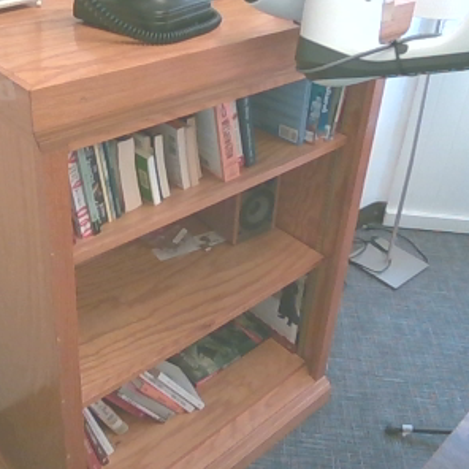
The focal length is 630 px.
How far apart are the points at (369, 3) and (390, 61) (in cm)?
7.8
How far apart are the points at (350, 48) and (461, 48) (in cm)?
12.4
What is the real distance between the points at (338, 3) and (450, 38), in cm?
13.6
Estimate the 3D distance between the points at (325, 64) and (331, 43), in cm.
2.5
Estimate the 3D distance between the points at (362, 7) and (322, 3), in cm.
4.7
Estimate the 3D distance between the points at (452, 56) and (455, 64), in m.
0.010
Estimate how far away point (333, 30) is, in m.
0.764
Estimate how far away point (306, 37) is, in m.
0.790
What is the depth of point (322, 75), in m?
0.784
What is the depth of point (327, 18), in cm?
76.7
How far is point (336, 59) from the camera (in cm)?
76.4
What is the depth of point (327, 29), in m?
0.767
